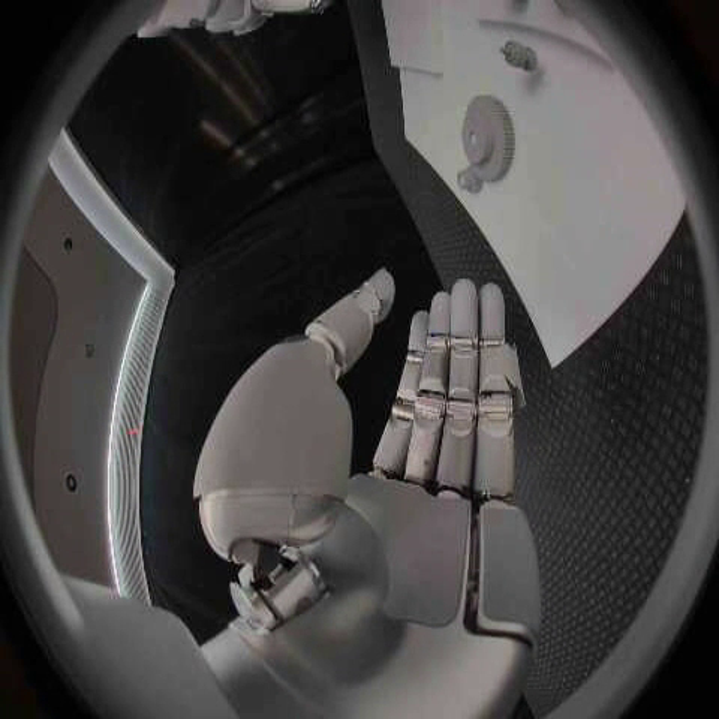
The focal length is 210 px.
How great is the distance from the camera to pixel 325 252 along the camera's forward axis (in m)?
0.877

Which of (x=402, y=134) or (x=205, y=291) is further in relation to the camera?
(x=205, y=291)

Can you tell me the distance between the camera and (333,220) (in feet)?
3.030

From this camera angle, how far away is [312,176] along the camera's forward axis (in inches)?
39.32

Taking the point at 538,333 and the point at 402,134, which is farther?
the point at 402,134

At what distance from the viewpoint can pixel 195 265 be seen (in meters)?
1.112

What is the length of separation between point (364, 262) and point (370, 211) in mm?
261

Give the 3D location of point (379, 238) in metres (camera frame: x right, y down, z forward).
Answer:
(0.073, -0.430, 0.846)

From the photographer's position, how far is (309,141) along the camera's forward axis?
84.7cm

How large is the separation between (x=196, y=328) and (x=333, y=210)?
917 mm

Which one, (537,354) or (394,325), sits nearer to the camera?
(537,354)

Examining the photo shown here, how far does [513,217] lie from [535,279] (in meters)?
0.045

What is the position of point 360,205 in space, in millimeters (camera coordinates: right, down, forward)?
(-15, -622, 922)

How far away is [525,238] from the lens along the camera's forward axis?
0.123 meters

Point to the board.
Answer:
(629, 210)

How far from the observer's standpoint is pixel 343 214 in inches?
36.35

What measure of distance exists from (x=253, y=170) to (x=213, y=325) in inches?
29.42

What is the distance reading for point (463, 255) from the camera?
0.805 ft
